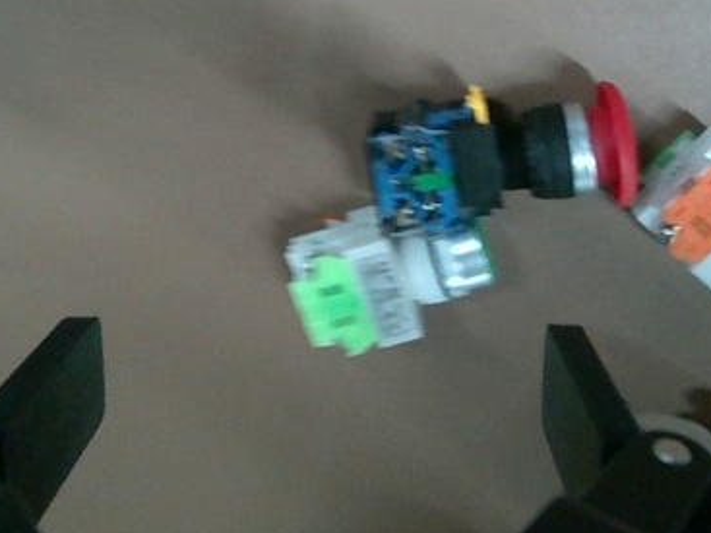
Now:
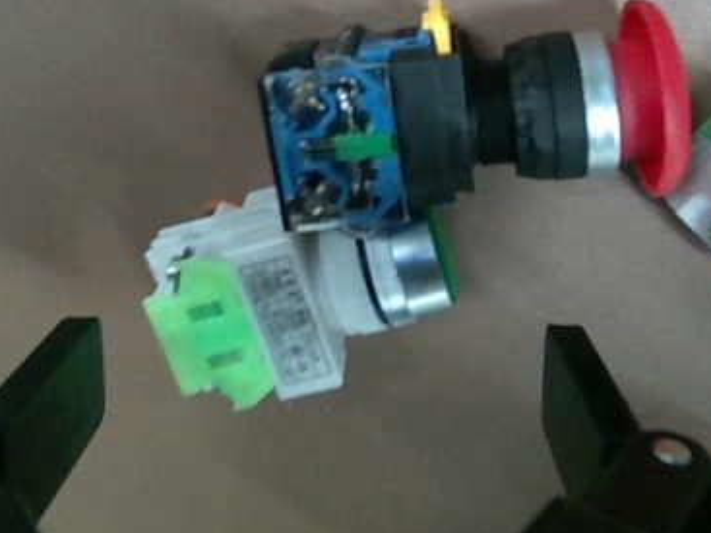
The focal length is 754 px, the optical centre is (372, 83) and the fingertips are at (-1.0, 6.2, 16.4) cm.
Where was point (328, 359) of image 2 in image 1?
[411, 320]
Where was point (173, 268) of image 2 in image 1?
[306, 264]
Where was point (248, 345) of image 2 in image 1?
[359, 313]
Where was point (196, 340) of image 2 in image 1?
[323, 310]
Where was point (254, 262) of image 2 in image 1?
[362, 258]
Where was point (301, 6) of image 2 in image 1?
[382, 87]
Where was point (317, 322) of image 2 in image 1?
[404, 295]
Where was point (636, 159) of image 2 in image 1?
[606, 185]
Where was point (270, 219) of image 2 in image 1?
[370, 230]
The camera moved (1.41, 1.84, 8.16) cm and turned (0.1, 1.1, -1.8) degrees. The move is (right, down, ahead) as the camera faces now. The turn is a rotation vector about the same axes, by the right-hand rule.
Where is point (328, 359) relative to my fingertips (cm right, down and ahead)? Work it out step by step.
Match in image 1: (411, 320)
Lens distortion: small
Corrected for the turn = (411, 320) rotated by (-0.1, -1.1, 1.8) degrees = (389, 322)
Disparity in x = 389 - 328 = 61 px
Pixels from centre = 389 - 372 = 17 px
Depth = (focal length * move right - pixels from centre * move ahead) / disparity = (754 * 1.41 - 17 * 8.16) / 61 = (1063.14 - 138.72) / 61 = 924.42 / 61 = 15.2 cm
Right of the camera = (x - centre x) * depth / focal length = (328 - 372) * 15.2 / 754 = -0.9 cm
Down from the camera = (y - centre y) * depth / focal length = (359 - 83) * 15.2 / 754 = 5.6 cm
Offset = (right, down, depth) - fingertips = (-0.9, 5.6, 15.2) - (-1.0, 6.2, 16.4) = (0.1, -0.6, -1.2) cm
Is that point where the fingertips would close? yes
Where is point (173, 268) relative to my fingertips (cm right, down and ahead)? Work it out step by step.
Match in image 1: (306, 264)
Lens distortion: small
Corrected for the turn = (306, 264) rotated by (-0.1, -1.1, 1.8) degrees = (286, 263)
Disparity in x = 286 - 173 = 113 px
Pixels from centre = 286 - 372 = -86 px
Depth = (focal length * move right - pixels from centre * move ahead) / disparity = (754 * 1.41 - (-86) * 8.16) / 113 = (1063.14 - (-701.76)) / 113 = 1764.9 / 113 = 15.6 cm
Right of the camera = (x - centre x) * depth / focal length = (173 - 372) * 15.6 / 754 = -4.1 cm
Down from the camera = (y - centre y) * depth / focal length = (268 - 83) * 15.6 / 754 = 3.8 cm
Offset = (right, down, depth) - fingertips = (-4.1, 3.8, 15.6) - (-1.0, 6.2, 16.4) = (-3.1, -2.4, -0.8) cm
Is that point where the fingertips would close? no
